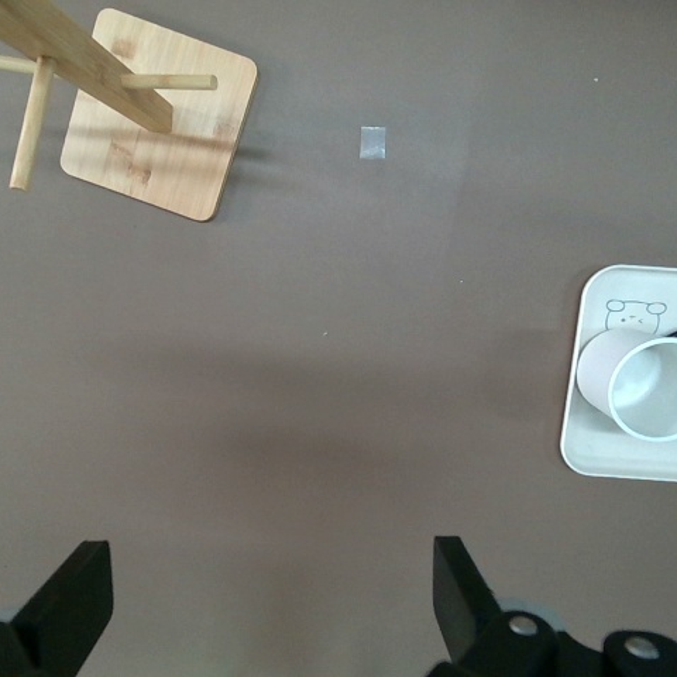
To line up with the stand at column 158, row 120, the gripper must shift left.
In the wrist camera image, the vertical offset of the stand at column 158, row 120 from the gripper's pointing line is 0.23m up.
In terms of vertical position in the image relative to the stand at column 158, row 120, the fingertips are further down.
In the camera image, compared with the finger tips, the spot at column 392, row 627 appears lower.
